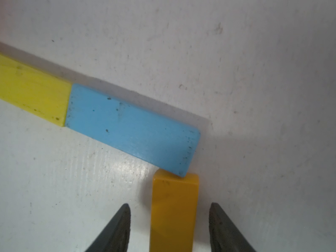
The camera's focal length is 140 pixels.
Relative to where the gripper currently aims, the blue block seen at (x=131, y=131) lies 2.2 centimeters left and 4.9 centimeters up.
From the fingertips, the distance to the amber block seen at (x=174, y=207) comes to 1.5 centimeters.
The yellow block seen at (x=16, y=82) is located 12.7 centimeters from the end effector's fingertips.
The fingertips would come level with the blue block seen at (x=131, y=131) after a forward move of 1.4 centimeters.
